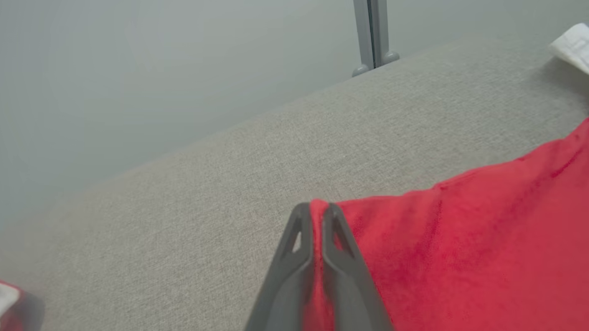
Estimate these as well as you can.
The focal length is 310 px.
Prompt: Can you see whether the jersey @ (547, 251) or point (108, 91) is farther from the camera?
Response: Point (108, 91).

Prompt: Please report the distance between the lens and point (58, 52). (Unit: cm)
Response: Roughly 47.7 cm.

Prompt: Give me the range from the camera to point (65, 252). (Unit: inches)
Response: Roughly 9.9 in.

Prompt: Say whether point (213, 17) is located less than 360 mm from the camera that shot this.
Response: No.

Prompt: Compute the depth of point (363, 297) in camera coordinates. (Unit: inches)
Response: Roughly 2.5 in.

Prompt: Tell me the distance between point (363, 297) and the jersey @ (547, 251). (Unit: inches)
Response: Roughly 4.9 in.

